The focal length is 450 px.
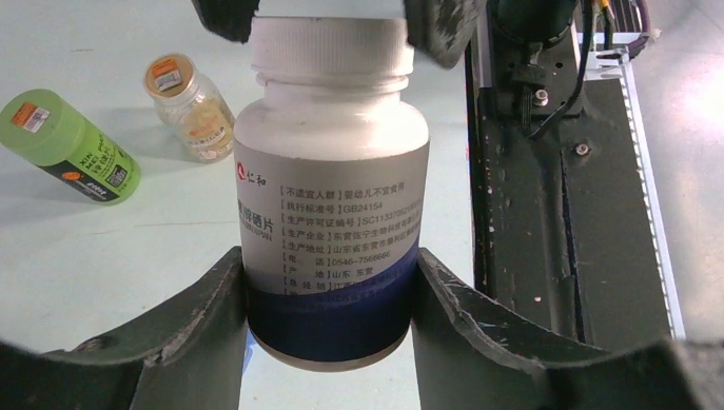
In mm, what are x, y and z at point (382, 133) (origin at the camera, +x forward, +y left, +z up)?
(99, -4, 16)

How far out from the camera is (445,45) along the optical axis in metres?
0.080

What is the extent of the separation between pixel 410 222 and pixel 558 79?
1.109ft

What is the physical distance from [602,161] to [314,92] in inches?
13.38

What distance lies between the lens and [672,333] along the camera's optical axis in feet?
1.060

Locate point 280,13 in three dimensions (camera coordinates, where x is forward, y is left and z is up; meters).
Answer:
(0.455, 0.083, 0.195)

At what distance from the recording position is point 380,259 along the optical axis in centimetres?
10.9

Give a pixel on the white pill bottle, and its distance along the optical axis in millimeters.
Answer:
(333, 195), 99 millimeters

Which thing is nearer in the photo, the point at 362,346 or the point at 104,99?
the point at 362,346

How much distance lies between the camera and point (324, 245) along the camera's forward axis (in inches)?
4.09

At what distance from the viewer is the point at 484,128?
0.388 meters

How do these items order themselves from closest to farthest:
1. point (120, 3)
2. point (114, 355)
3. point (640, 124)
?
1. point (114, 355)
2. point (640, 124)
3. point (120, 3)

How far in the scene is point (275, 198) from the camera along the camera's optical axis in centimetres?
10.2

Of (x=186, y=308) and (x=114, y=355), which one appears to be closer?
(x=114, y=355)

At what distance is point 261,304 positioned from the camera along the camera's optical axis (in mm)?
117

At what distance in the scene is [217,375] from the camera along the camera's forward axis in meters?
0.097

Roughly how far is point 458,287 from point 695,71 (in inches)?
16.31

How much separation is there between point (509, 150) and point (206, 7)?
1.023 feet
